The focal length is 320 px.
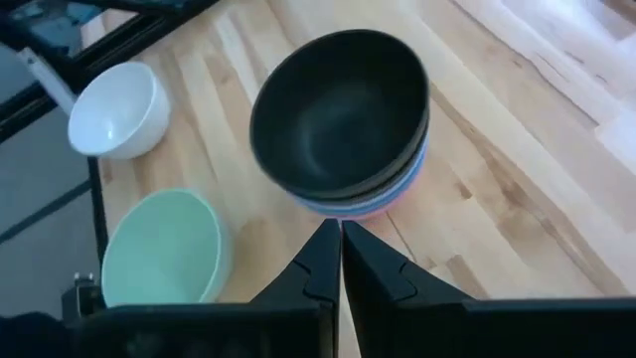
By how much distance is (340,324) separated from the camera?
0.34 m

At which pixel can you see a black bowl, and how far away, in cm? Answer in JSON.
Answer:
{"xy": [339, 109], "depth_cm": 31.1}

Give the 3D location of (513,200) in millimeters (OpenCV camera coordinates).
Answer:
(202, 22, 330)

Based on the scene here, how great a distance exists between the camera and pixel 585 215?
1.008 feet

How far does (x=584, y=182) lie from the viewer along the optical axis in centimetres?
31.7

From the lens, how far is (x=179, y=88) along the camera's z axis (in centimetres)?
53.5

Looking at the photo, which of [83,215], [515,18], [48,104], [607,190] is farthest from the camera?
[48,104]

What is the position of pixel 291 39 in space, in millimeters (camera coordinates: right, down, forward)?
(-39, -214, 497)

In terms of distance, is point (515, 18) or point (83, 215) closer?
point (515, 18)

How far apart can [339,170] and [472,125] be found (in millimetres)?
182

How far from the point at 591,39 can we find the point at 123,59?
72.0 cm

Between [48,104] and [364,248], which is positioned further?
[48,104]

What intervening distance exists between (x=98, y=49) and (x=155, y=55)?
0.428 ft

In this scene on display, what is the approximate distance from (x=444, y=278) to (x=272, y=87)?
0.25 m

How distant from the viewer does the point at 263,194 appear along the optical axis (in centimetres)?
41.6

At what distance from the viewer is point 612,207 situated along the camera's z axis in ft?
0.99

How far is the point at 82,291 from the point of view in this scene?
38.9 cm

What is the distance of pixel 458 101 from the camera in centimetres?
38.4
